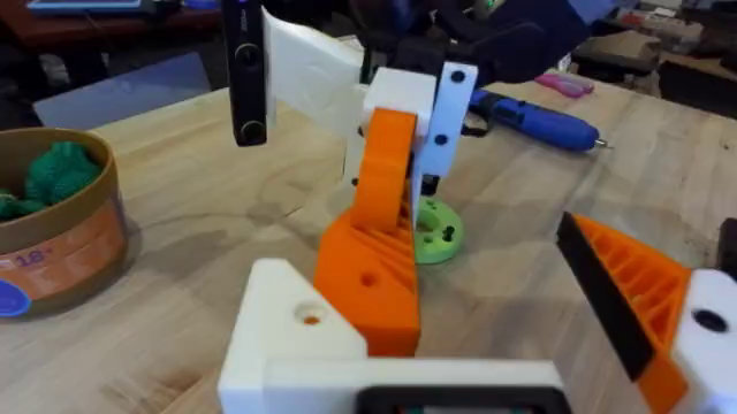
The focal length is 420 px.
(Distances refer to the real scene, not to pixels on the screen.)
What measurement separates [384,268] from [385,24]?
24.2 centimetres

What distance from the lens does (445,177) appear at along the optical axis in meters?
0.53

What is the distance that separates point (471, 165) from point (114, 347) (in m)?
0.45

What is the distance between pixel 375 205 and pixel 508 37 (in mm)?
207

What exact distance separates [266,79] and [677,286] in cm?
28.7

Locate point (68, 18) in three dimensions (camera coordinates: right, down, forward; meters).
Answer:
(-0.864, -0.560, 1.220)

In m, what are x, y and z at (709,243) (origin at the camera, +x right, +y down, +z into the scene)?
(0.389, 0.036, 0.473)

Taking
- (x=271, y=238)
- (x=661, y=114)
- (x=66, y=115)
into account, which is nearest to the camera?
(x=271, y=238)

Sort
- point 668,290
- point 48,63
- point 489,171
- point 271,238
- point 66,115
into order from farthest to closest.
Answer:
point 48,63 → point 66,115 → point 489,171 → point 271,238 → point 668,290

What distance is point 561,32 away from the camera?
0.984 ft

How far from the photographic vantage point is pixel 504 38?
0.31 metres

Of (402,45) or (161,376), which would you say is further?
(161,376)

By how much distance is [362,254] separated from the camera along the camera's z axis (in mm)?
162

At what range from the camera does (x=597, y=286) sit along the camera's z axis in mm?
139

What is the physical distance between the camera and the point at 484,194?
511 mm

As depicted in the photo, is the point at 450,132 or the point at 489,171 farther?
the point at 489,171

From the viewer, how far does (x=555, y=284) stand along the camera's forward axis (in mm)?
401

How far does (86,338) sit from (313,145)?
343mm

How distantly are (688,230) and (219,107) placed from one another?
64.0cm

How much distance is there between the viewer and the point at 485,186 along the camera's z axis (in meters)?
0.53

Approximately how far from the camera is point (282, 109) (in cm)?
64.4

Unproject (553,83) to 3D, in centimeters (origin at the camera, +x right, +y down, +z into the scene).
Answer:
(36.8, -25.0, 82.0)

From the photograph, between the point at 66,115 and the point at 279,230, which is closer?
the point at 279,230
